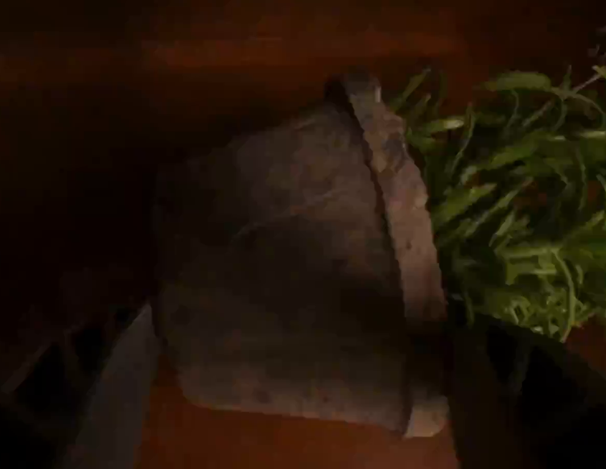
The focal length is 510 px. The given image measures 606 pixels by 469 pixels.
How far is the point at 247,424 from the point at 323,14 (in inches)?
8.39

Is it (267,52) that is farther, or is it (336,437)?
(267,52)

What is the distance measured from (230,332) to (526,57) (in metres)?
0.36

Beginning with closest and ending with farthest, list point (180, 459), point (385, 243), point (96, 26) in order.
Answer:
point (385, 243), point (180, 459), point (96, 26)

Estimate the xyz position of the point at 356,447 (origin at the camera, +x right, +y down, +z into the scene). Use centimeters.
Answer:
(2.1, 8.2, 19.6)

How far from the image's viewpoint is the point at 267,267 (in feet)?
0.34

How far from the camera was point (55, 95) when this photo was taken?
20.9 cm

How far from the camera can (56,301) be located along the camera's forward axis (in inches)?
6.92

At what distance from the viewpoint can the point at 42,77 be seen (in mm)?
210

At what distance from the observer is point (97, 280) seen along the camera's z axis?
0.18 metres

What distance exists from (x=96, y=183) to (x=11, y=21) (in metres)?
0.08

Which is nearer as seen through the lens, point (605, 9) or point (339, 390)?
point (339, 390)

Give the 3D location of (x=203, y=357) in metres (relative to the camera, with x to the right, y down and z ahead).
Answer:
(-0.022, 0.028, 0.115)

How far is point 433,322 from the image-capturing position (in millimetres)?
103

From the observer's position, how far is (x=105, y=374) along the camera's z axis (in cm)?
9.3

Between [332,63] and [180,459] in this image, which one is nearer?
[180,459]

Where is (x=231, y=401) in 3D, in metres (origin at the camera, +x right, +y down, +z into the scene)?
(-0.017, 0.040, 0.123)

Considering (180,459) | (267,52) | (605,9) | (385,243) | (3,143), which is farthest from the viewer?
(605,9)

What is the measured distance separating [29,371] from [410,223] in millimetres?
74

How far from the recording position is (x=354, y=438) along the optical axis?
19.8cm

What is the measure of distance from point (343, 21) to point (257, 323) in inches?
9.05

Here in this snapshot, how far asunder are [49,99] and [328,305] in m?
0.17

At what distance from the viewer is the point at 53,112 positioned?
0.20 metres
